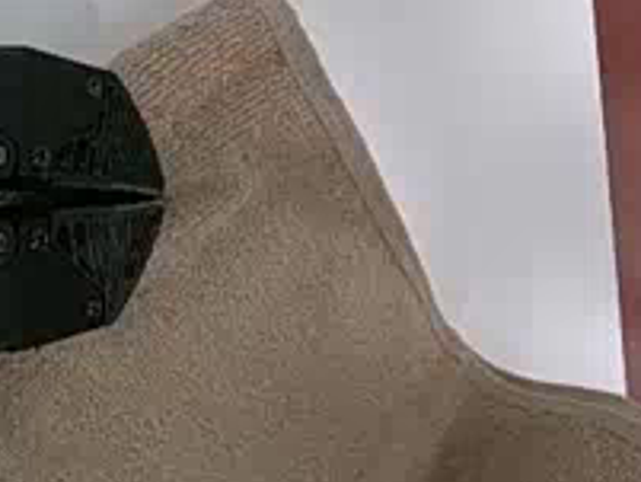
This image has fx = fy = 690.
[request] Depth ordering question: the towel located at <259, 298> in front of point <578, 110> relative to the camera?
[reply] yes
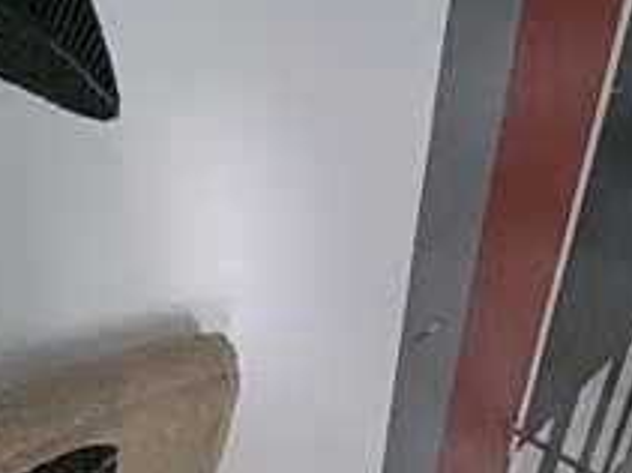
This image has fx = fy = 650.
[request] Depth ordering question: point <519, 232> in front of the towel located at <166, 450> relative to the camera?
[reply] no
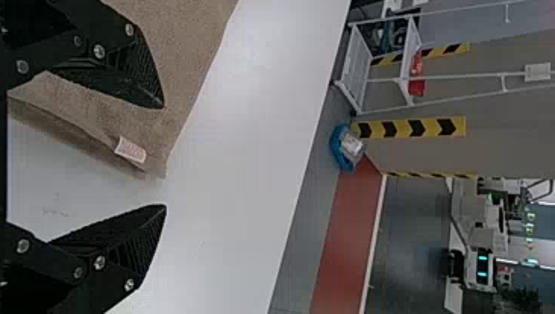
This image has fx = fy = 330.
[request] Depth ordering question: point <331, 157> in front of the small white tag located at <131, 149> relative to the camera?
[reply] no
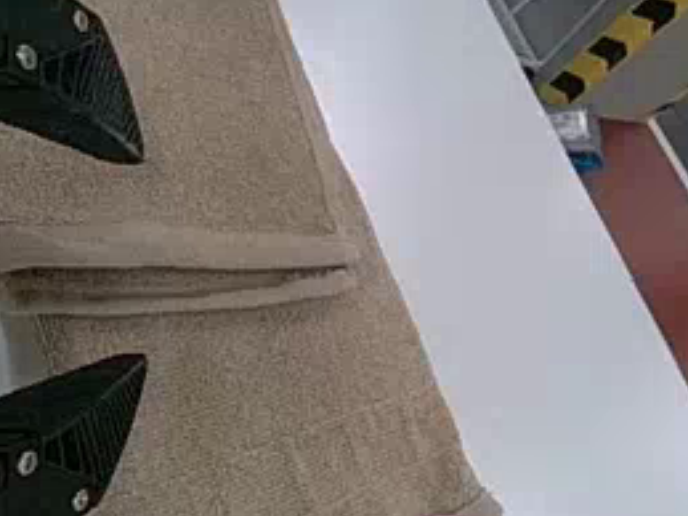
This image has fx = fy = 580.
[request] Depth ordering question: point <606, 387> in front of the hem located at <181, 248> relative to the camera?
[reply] no
